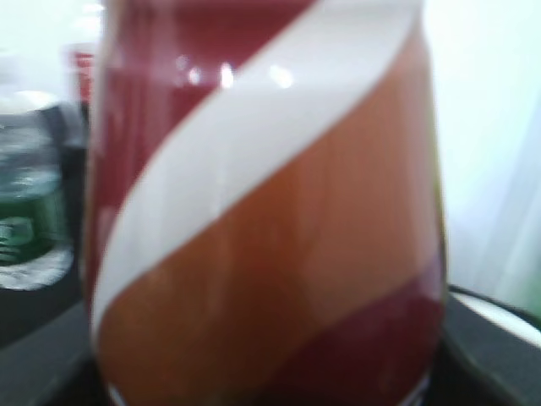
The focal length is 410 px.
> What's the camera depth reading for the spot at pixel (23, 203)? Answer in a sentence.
The spot at pixel (23, 203) appears at a camera distance of 0.275 m.
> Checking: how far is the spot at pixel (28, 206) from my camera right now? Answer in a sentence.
The camera sees the spot at pixel (28, 206) at a depth of 0.277 m.
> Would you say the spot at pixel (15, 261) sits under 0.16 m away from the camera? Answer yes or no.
No.
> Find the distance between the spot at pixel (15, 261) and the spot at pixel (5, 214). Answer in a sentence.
Taking depth into account, the spot at pixel (15, 261) and the spot at pixel (5, 214) are 0.039 m apart.
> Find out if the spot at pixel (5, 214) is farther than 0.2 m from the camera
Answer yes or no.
Yes.
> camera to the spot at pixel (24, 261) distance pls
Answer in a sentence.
Measured from the camera, the spot at pixel (24, 261) is 0.290 m away.
